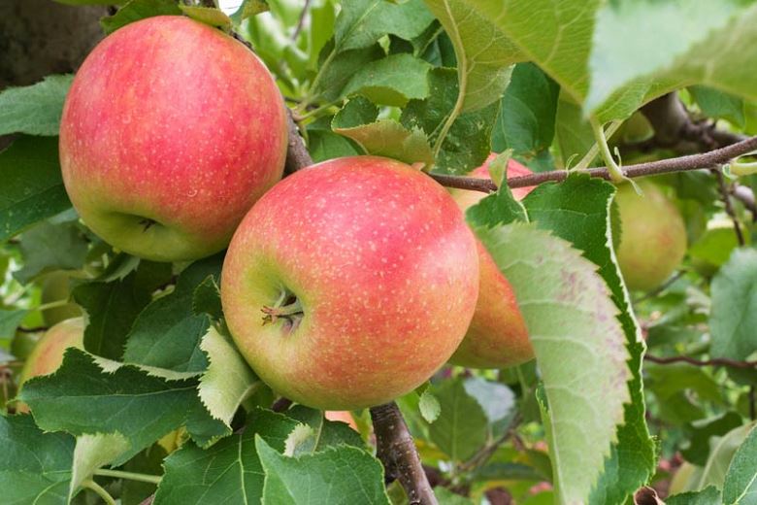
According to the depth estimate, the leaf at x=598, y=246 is 34.5cm from the camera.
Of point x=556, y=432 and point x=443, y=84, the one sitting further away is point x=443, y=84.
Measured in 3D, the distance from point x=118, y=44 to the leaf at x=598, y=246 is 18.2cm.
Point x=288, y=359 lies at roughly 37.6cm from the camera.
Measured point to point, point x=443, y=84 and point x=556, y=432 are 15.3cm apart.
